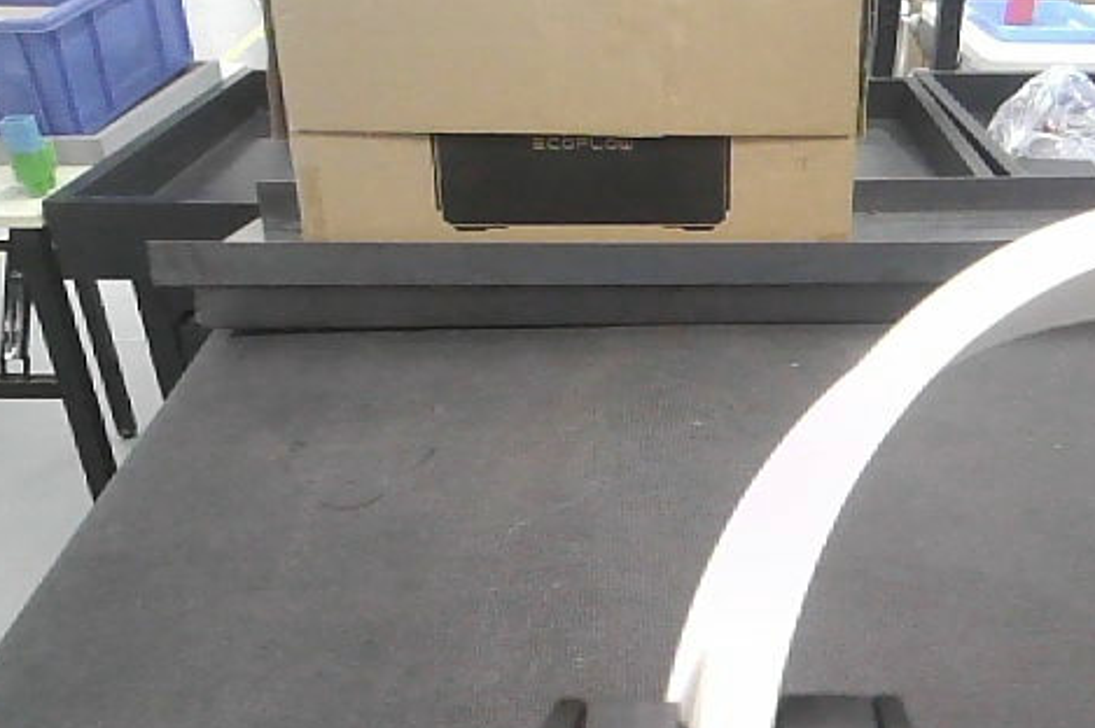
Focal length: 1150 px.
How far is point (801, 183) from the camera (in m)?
0.97
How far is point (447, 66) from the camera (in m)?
0.91
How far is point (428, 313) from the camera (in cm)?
95.9
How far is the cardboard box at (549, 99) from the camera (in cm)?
92.4
